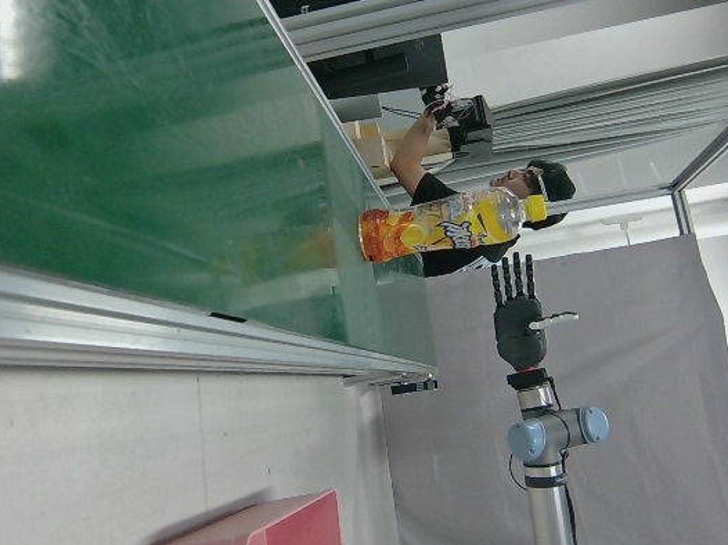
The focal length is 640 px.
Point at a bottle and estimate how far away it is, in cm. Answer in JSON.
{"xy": [467, 220], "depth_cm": 78.1}
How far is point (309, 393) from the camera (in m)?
1.146
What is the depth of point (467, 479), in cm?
174.3
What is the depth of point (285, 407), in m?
1.006
